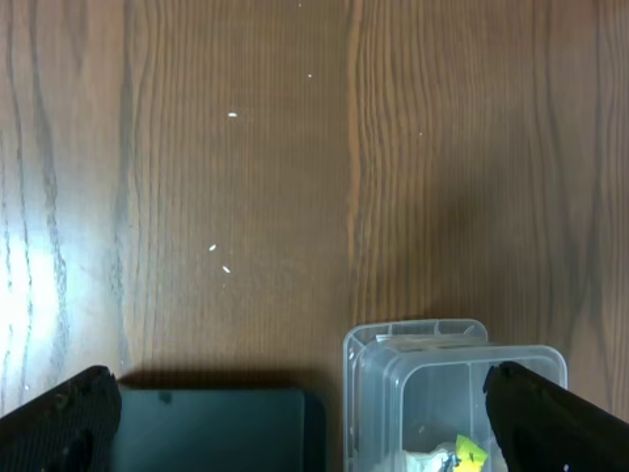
**Please report the distance between the lens and the surface at (516, 186). Answer in a sentence.**
Relative to the camera, the surface at (516, 186) sits at a depth of 43.7 centimetres.

**Depth check: is the surface at (569, 405) in front of the surface at (34, 230) from the camera's point of view? Reply YES or NO.**
YES

**Guess how far the surface at (296, 201) is from the lens. Answer in a sentence.**
The surface at (296, 201) is at a depth of 37.8 centimetres.

**Looking at this photo, what's the depth of the surface at (143, 70)? Answer in a sentence.**
The range from the camera to the surface at (143, 70) is 34.9 centimetres.

**Say the depth of the surface at (62, 176). Answer in a sentence.**
The distance from the camera to the surface at (62, 176) is 33.1 centimetres.

**What's the camera's distance to the surface at (219, 30)? Answer in a sentence.**
The surface at (219, 30) lies at roughly 36.6 centimetres from the camera.

